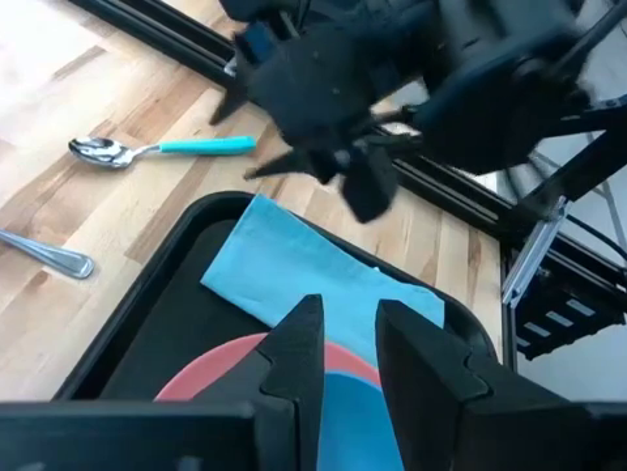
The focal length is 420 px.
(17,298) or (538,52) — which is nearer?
(538,52)

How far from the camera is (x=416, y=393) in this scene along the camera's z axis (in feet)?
0.240

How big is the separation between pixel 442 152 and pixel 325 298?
236mm

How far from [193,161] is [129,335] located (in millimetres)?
206

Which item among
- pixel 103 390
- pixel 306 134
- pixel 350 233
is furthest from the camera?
pixel 350 233

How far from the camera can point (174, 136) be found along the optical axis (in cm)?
46.4

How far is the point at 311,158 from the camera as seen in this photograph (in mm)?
282

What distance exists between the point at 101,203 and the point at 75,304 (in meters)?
0.101

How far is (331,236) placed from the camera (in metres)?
0.456

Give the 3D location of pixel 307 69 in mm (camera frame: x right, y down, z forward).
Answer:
(-3, -84, 214)

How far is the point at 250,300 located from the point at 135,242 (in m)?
0.114

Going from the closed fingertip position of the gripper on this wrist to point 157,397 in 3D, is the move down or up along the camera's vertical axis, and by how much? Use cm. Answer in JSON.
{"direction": "down", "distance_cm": 9.4}

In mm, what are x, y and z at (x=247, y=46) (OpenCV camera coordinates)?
(-41, -118, 264)

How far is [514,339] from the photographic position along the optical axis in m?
0.502

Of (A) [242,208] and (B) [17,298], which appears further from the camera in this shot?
(A) [242,208]

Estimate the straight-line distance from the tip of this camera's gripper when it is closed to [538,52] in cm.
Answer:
14.2

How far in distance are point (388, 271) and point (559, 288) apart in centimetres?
32.1

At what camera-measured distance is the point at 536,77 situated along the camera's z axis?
7.04 inches

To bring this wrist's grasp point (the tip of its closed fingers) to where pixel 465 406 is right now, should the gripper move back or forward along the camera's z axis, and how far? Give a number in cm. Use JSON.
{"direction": "back", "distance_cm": 5.3}

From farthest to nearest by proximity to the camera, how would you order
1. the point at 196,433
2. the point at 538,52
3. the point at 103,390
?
1. the point at 103,390
2. the point at 538,52
3. the point at 196,433

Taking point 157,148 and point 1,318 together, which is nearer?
point 1,318

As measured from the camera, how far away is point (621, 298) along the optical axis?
0.606 metres

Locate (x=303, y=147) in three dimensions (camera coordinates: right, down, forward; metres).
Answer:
(-0.005, -0.049, 0.236)

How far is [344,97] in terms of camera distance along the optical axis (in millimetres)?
221

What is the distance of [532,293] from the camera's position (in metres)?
0.639

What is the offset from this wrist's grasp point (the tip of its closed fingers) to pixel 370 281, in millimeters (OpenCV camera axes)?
(50, 29, 335)

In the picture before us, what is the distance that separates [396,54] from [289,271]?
23.3 centimetres
